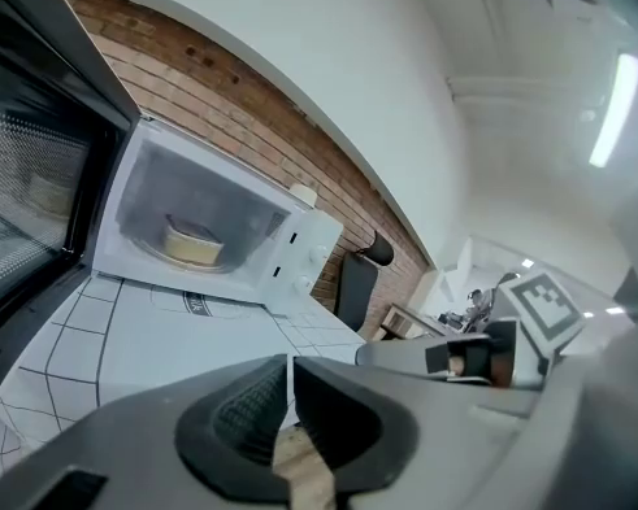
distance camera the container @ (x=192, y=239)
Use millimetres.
311
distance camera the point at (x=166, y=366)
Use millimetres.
163
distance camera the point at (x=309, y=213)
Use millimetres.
402
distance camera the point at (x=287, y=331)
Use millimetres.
396
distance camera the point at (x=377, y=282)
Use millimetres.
1777
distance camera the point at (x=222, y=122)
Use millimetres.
580
